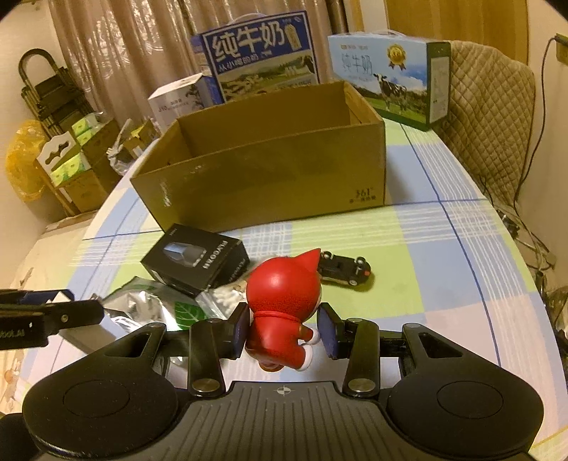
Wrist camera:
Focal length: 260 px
Which is the far one, the spot at pixel (x=221, y=108) or the spot at pixel (x=95, y=101)? Format: JSON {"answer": "spot at pixel (x=95, y=101)"}
Need to know if the spot at pixel (x=244, y=47) is further from the camera than the spot at pixel (x=468, y=88). Format: JSON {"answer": false}
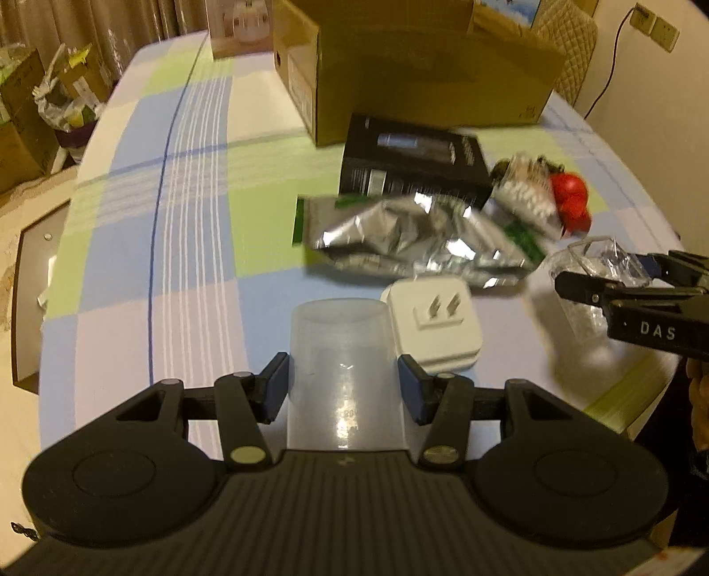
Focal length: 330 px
Which is the far one, the spot at pixel (x=88, y=152) or the spot at pixel (x=517, y=419)? Format: JSON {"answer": "spot at pixel (x=88, y=152)"}
Need to know if the spot at pixel (x=170, y=155) is further from the camera than the spot at pixel (x=459, y=157). Format: JSON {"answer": true}
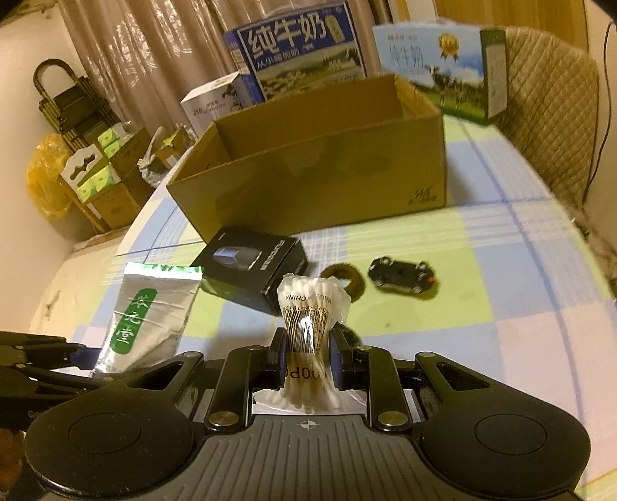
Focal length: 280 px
Which is the far one, the spot at pixel (x=498, y=354) or the spot at pixel (x=66, y=182)? Format: JSON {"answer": "spot at pixel (x=66, y=182)"}
Need to know if the spot at pixel (x=380, y=259) is further from the camera than the spot at pixel (x=511, y=163). Format: JSON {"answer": false}
